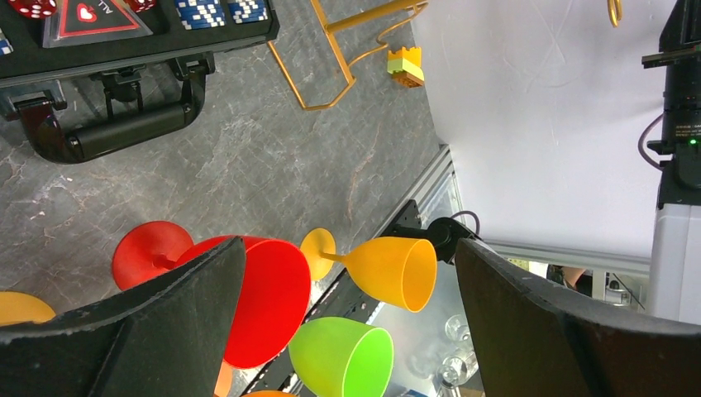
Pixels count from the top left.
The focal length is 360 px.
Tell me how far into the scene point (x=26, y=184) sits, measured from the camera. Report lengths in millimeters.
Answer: The camera is 263 mm from point (x=26, y=184).
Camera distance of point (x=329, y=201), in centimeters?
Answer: Roughly 53.0 cm from the viewpoint.
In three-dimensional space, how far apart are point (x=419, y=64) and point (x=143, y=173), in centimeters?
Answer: Looks like 50.7 cm.
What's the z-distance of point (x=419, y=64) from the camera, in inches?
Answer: I'd say 25.9 in.
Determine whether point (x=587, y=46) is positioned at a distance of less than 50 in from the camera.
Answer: Yes
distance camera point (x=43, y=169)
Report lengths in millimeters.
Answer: About 270 mm.
